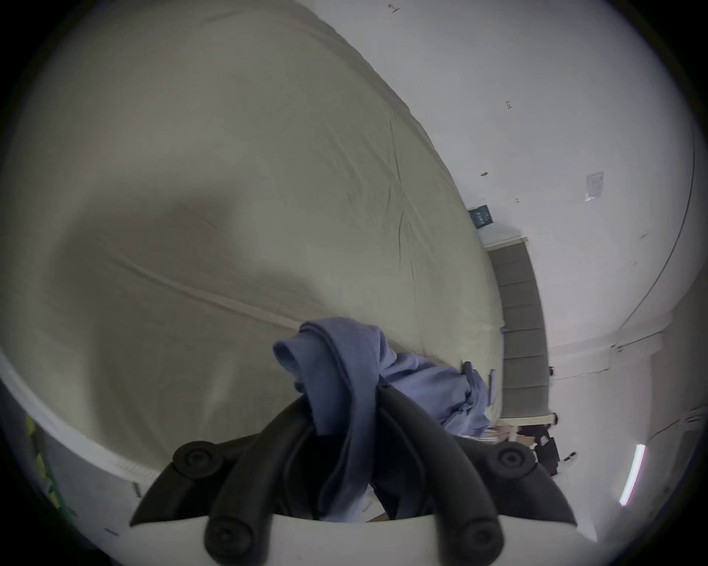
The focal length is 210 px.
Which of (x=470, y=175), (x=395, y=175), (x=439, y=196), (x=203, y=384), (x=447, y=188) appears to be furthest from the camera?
(x=470, y=175)

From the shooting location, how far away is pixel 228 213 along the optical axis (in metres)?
0.13

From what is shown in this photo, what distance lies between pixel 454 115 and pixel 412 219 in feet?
2.84

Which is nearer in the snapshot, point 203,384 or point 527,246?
point 203,384

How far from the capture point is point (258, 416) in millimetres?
121

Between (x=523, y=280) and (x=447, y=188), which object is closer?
(x=447, y=188)

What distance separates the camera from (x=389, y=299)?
0.24 meters

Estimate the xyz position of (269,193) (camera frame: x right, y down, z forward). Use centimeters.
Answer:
(-7.3, -7.7, 16.0)

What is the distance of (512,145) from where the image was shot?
0.71 meters

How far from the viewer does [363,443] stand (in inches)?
2.92

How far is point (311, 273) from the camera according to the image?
17.7 centimetres

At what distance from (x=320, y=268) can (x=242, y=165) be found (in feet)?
0.38

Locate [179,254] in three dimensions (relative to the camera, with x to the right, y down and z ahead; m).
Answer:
(-0.114, -0.020, 0.105)

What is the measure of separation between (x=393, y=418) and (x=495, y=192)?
137.9cm

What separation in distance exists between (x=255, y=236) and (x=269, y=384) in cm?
11.1

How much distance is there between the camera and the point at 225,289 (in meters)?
0.13

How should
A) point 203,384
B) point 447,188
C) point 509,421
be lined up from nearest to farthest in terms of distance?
point 203,384 → point 447,188 → point 509,421

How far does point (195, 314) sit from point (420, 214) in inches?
14.78

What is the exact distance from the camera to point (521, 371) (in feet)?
2.66

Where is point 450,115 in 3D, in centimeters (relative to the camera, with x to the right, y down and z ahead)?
(45.7, -79.7, 71.1)

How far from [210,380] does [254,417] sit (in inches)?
1.62

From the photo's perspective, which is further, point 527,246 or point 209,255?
point 527,246

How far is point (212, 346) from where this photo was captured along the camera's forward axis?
112 mm
